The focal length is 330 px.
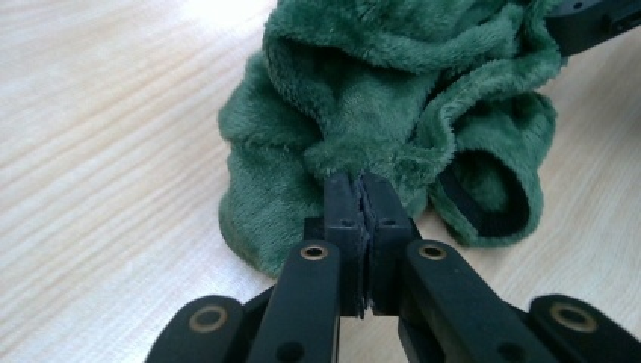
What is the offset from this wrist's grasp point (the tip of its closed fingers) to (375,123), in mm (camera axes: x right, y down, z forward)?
(10, -29, 6)

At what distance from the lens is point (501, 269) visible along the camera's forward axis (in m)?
0.15

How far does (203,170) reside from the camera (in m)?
0.16

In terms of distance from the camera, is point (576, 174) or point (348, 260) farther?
point (576, 174)

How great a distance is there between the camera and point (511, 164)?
4.94 inches

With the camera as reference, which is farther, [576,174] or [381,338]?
[576,174]

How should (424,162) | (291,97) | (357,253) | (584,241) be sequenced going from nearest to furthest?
(357,253)
(424,162)
(291,97)
(584,241)

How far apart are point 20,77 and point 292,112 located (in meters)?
0.16

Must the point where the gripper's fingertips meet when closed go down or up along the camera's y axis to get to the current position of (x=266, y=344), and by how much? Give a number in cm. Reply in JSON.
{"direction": "down", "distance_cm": 1.7}

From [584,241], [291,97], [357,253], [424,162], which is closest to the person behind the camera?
[357,253]

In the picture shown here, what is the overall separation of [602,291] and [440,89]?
0.399ft

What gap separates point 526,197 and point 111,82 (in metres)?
0.21

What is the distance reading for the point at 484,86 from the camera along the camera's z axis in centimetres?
12.2

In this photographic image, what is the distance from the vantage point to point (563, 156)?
0.590ft

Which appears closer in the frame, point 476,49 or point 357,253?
point 357,253

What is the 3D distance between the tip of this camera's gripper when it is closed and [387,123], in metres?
0.03

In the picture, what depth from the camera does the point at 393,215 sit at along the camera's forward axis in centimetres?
7.7

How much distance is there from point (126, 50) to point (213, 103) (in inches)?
2.50

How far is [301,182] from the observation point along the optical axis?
10.9cm

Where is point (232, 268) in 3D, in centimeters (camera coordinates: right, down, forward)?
(-3.9, 3.8, 14.3)

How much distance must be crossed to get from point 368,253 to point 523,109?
11.6cm

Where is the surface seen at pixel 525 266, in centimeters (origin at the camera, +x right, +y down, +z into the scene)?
(9.6, 4.0, 15.3)

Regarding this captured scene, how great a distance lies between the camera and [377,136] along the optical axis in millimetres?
105

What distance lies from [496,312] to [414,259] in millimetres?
18

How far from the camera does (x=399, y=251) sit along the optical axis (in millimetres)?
75

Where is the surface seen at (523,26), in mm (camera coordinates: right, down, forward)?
(81, -62, 129)

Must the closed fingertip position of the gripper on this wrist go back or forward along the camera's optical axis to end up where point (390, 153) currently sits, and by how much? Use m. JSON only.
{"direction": "back", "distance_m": 0.017}
